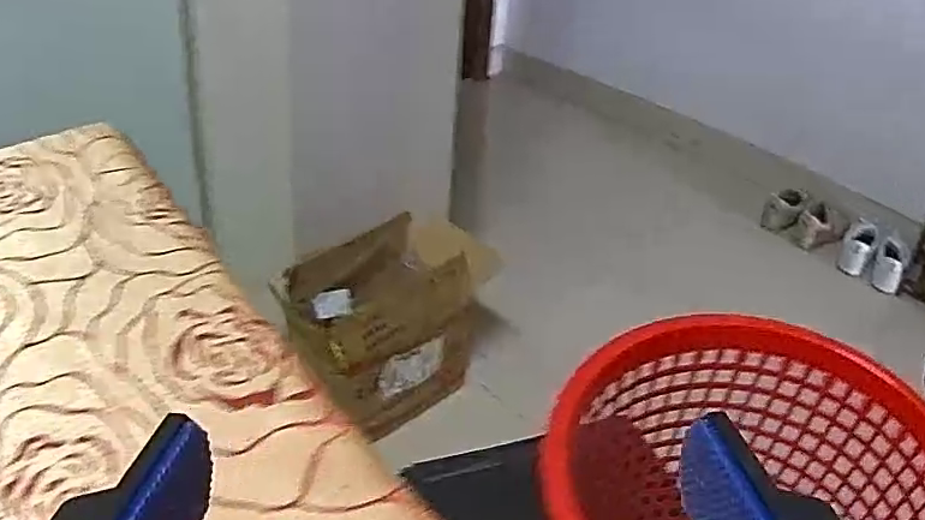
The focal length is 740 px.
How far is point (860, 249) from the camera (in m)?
1.555
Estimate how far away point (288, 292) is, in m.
1.071
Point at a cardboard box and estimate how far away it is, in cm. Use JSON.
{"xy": [391, 358], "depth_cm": 106.7}
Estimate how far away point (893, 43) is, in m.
1.540
